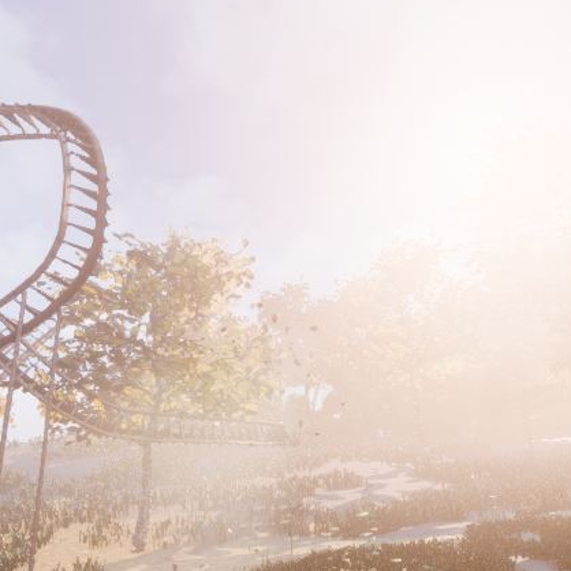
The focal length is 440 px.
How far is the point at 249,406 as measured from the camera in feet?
109

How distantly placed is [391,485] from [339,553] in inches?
812

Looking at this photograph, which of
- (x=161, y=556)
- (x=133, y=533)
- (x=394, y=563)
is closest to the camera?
(x=394, y=563)

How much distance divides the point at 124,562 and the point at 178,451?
39.8 meters

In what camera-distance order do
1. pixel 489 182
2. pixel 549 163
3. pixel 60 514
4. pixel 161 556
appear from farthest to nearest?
pixel 489 182 > pixel 549 163 > pixel 60 514 > pixel 161 556

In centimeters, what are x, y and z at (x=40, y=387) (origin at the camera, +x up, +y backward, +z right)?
(-616, -2696, -1427)

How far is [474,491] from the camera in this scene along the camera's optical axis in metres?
32.5

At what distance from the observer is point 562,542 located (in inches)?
567

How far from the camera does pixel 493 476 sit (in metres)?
35.2

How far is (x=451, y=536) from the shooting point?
19725 millimetres

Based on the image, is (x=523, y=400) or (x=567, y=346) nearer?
(x=567, y=346)

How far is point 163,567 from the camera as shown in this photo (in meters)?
22.0

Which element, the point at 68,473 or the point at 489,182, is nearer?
the point at 68,473

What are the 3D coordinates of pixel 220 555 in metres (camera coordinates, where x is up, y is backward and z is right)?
(-14.69, -23.13, -3.41)

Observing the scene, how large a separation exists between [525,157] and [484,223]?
965 cm

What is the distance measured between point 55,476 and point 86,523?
58.4 feet

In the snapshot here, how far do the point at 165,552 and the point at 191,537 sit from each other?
2.51m

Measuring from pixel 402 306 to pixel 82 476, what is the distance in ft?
140

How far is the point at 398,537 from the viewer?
2128 centimetres

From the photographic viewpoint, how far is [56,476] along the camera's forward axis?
167 feet

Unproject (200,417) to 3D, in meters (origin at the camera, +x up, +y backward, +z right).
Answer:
(-9.86, -32.34, -6.11)

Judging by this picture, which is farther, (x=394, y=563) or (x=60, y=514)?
(x=60, y=514)

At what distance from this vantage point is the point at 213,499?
34349mm
